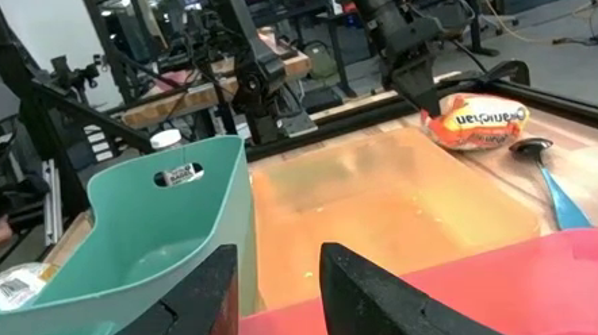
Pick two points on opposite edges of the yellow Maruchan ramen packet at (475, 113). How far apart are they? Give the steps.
Actual size: about 7.3 cm
Edge pixels: (475, 93), (475, 149)
Apparent size = 149 - 93 = 56 px
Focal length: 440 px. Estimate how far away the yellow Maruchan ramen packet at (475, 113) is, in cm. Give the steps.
Distance from the camera = focal length * actual size / apparent size = 440 * 7.3 / 56 = 57.4 cm
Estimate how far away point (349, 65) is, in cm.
397.4
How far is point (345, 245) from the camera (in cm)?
44.6
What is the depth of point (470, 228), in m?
0.407
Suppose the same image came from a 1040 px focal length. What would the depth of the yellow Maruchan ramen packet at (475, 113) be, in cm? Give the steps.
Distance from the camera = focal length * actual size / apparent size = 1040 * 7.3 / 56 = 135.6 cm
